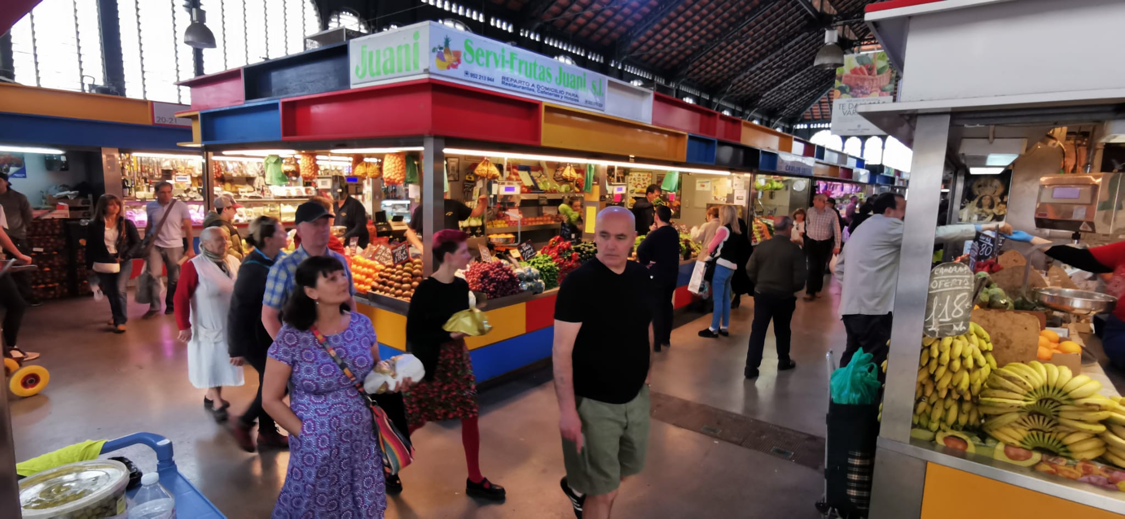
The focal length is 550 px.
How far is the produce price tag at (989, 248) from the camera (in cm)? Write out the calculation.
Endpoints: (991, 230), (977, 271)
Physical span ~ 31.5 cm
Apparent span = sqrt((991 - 977)**2 + (271 - 230)**2) = 43 px
Depth = focal length * physical span / apparent span = 550 * 31.5 / 43 = 402.9 cm
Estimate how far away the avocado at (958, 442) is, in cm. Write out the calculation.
Endpoints: (935, 436), (975, 446)
Physical span ~ 18.3 cm
Apparent span = sqrt((975 - 935)**2 + (446 - 436)**2) = 41 px
Depth = focal length * physical span / apparent span = 550 * 18.3 / 41 = 245.5 cm
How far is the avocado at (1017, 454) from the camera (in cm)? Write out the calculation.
Endpoints: (994, 447), (1040, 460)
Physical span ~ 20.6 cm
Apparent span = sqrt((1040 - 994)**2 + (460 - 447)**2) = 48 px
Depth = focal length * physical span / apparent span = 550 * 20.6 / 48 = 236.0 cm
